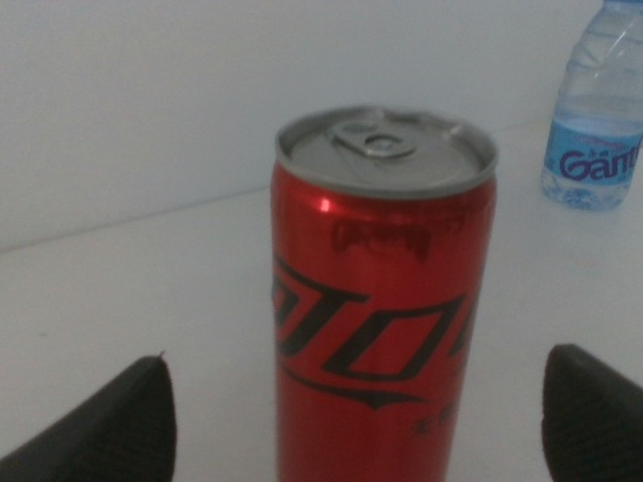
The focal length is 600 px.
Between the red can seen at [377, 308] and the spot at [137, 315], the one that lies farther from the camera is the spot at [137, 315].
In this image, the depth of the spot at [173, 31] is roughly 39.8 cm.
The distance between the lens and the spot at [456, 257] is 16.6 cm.
